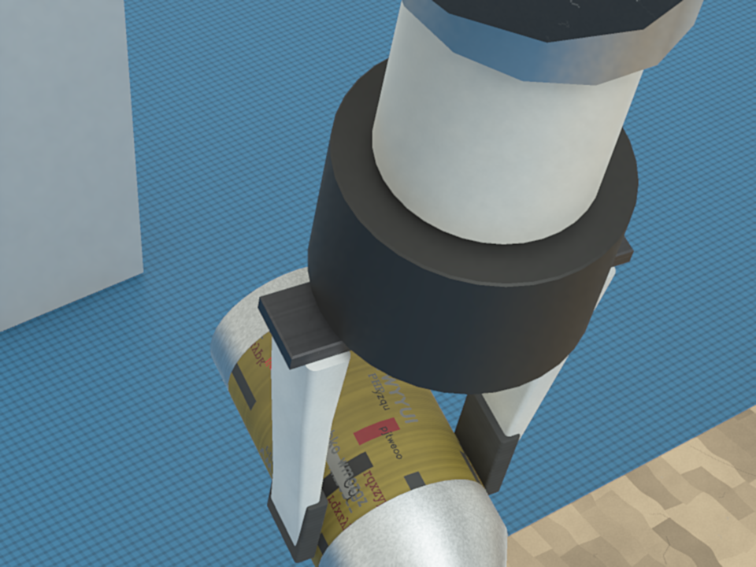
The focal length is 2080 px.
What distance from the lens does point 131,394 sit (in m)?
2.166

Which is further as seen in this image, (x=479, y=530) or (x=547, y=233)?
(x=479, y=530)

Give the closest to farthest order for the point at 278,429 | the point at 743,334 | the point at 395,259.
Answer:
the point at 395,259
the point at 278,429
the point at 743,334

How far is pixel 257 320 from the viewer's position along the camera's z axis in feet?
2.127

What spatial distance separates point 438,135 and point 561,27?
0.085 m

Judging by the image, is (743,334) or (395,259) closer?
(395,259)

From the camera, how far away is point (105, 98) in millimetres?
2142

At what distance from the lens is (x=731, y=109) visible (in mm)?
2583

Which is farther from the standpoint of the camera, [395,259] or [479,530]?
[479,530]

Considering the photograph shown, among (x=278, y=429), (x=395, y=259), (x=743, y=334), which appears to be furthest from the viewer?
(x=743, y=334)

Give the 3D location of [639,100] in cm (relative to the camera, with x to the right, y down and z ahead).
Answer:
(32.7, -22.9, 259.4)

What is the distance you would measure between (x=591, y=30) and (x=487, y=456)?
0.271 metres

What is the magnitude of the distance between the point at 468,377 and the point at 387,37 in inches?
86.75

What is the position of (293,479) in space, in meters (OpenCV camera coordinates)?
(-0.024, 0.056, 0.591)

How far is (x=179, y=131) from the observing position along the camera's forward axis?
252.6cm

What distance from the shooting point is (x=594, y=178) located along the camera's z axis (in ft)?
1.590

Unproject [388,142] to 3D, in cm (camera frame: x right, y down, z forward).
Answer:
(0.2, -3.3, 48.6)

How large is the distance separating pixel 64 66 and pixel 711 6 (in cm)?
102.8

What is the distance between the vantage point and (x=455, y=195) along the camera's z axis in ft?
1.566

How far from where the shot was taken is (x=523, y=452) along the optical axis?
2.110 meters

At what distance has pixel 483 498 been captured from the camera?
24.60 inches

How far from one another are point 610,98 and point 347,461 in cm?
19.8
